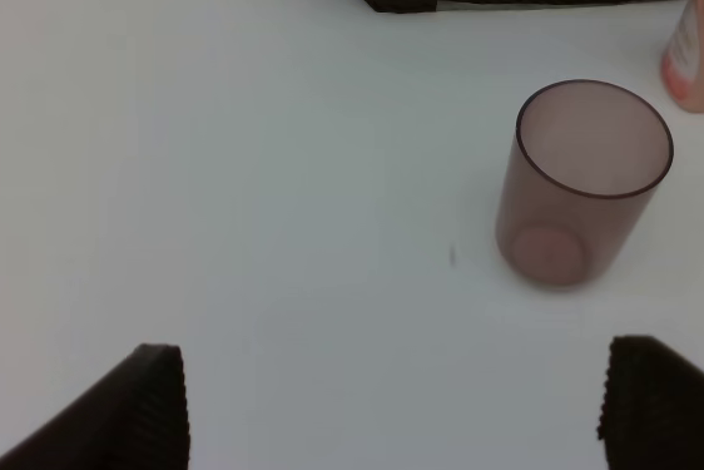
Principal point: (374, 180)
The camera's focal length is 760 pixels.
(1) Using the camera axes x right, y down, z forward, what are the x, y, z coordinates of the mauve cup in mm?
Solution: (107, -12, 376)
